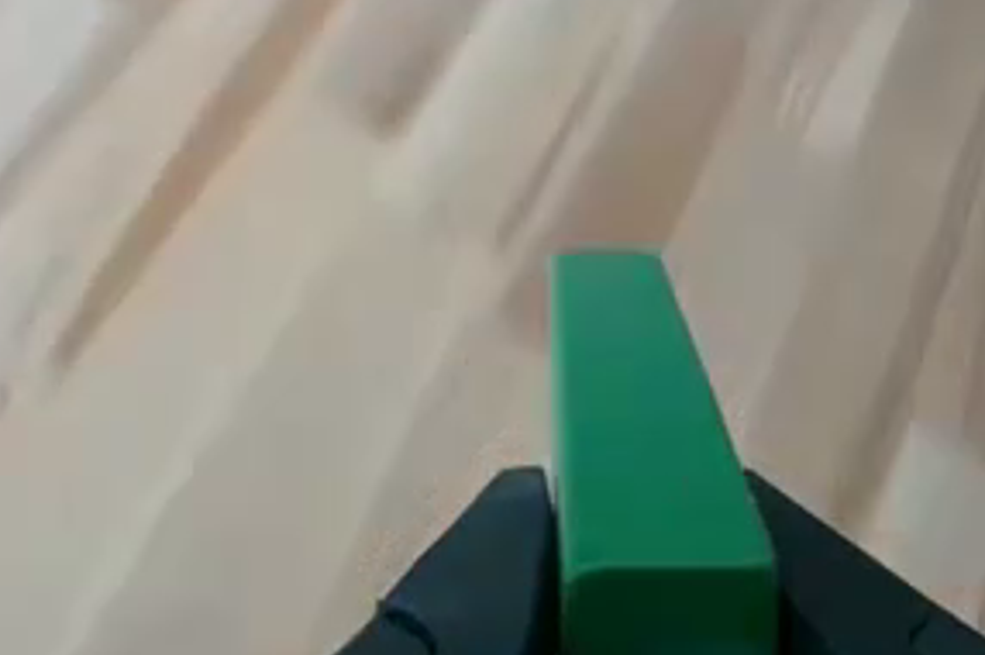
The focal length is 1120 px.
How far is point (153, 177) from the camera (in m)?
0.34
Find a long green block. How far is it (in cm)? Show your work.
Pixel: (649, 532)
Opposite edges: (559, 561), (773, 551)
Apparent size = √((773 - 559)² + (561 - 551)²) = 214 px
Actual size ≈ 1.5 cm
Distance = focal length × actual size / apparent size = 1120 × 1.5 / 214 = 7.9 cm
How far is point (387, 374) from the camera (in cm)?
32.2
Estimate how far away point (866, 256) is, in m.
0.37
